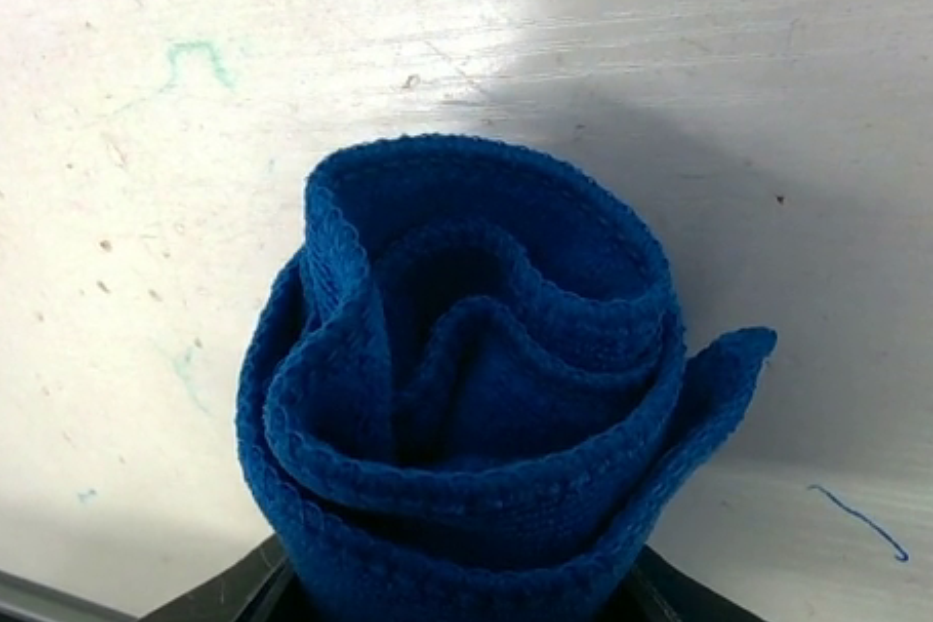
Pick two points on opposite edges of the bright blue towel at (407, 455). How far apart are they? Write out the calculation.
Actual span ≈ 5.5 cm
Endpoints: (243, 362), (622, 578)
Span in the image = sqrt((622 - 243)^2 + (578 - 362)^2) = 436 px
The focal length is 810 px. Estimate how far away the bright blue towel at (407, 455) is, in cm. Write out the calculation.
Depth = focal length * actual span / span in the image = 810 * 5.5 / 436 = 10.2 cm
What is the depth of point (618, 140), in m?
0.124
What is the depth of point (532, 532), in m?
0.090
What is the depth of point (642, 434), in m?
0.093
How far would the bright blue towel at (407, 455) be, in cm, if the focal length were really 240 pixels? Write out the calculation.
Depth = focal length * actual span / span in the image = 240 * 5.5 / 436 = 3.0 cm
